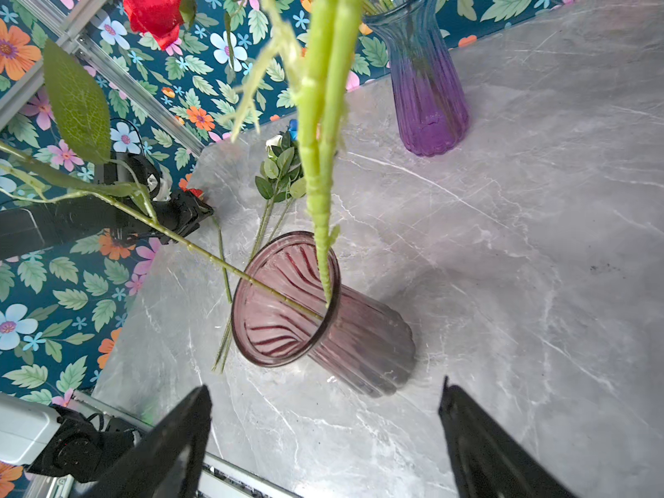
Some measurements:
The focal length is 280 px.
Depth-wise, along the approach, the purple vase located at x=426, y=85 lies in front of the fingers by 0.358 m.
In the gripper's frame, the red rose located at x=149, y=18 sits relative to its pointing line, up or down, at 0.139 m up.
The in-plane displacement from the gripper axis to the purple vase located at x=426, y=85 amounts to 0.140 m right and 0.092 m up.
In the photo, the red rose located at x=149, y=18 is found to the left of the gripper.
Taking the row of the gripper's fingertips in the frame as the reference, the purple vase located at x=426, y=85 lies above it.
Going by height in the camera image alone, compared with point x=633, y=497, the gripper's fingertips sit higher.
